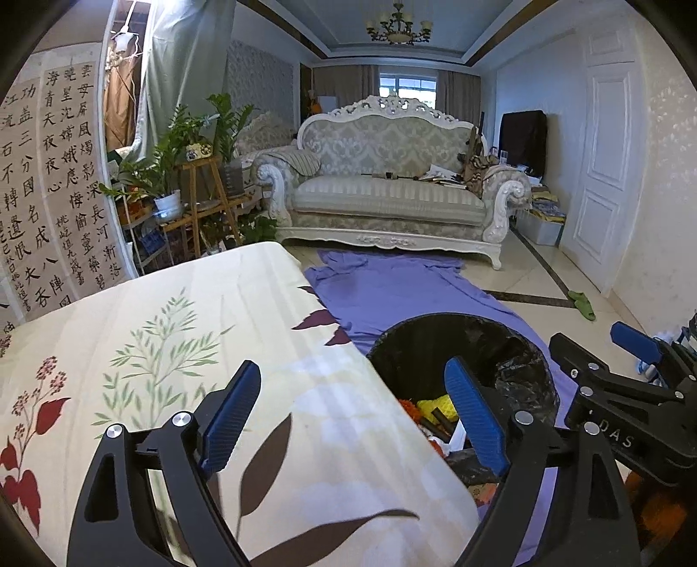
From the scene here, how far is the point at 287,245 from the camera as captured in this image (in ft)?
6.293

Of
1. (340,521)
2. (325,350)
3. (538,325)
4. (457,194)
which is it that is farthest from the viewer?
(457,194)

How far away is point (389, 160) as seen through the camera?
1976 millimetres

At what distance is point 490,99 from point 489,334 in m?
5.332

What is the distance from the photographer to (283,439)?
0.178 metres

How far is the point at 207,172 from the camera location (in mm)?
1177

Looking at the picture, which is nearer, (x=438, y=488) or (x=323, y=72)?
(x=438, y=488)

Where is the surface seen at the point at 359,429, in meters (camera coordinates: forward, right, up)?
(0.187, 0.005, -0.105)

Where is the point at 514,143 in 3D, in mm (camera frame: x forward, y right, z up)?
(2720, 2200, 2031)

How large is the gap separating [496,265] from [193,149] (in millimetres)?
2006

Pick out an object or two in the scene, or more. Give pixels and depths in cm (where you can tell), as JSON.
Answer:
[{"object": "chandelier", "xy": [399, 28]}, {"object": "cream floral tablecloth", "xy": [184, 349], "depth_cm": 25.1}]

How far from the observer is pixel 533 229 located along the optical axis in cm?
214.8

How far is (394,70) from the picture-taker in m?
4.092

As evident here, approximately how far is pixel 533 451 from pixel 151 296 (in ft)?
1.529

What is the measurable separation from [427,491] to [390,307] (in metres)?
1.189

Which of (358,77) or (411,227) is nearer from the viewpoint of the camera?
(411,227)

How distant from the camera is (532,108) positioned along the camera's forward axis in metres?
2.270

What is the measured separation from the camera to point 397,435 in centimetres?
18.2
